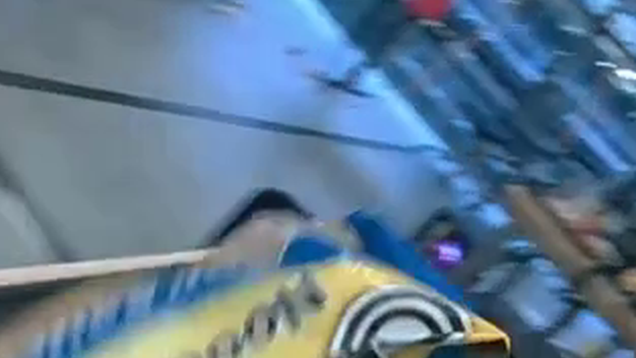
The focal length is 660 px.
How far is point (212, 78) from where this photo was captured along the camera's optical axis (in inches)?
129.47

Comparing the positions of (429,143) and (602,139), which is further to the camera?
(429,143)

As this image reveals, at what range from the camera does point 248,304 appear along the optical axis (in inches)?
4.73

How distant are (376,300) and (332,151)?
3.417m

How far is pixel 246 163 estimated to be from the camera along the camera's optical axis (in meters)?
2.834

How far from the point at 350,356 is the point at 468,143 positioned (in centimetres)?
398.7

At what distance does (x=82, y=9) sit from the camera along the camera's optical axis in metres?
2.961

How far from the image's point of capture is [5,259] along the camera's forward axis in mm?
1691

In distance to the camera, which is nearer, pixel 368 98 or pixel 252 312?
pixel 252 312

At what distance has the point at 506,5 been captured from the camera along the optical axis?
12.743ft

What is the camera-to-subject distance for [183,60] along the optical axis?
3227 mm

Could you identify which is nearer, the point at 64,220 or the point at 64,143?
the point at 64,220

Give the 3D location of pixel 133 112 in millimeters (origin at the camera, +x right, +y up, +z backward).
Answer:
(-648, 229, -2599)

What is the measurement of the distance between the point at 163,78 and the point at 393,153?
1609mm

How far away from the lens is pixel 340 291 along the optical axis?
0.374ft

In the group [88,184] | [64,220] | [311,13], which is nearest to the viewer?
[64,220]

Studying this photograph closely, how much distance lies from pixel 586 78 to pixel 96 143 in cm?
265.1

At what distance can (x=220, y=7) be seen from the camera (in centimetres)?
417.2

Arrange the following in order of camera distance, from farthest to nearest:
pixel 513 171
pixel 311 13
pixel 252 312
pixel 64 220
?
pixel 311 13
pixel 513 171
pixel 64 220
pixel 252 312

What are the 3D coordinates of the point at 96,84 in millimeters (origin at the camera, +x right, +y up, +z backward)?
(-756, 322, -2559)

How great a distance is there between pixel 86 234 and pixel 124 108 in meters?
0.781

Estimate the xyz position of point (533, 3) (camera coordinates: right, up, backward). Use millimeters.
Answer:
(1261, 1034, -3810)

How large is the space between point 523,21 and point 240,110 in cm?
178.5
